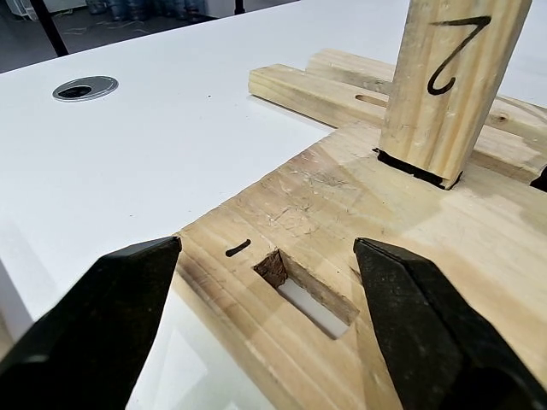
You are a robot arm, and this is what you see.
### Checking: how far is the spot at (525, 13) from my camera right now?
9.4 centimetres

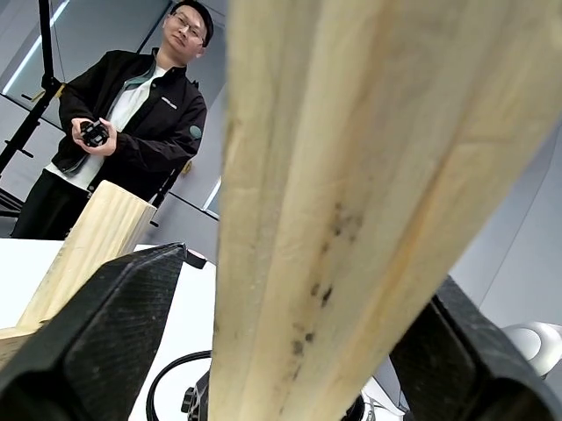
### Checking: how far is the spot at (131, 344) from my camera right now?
6.7 centimetres

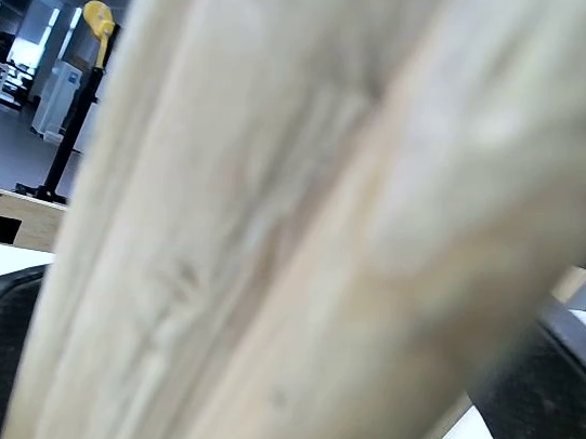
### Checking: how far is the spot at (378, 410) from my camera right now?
4.9 centimetres

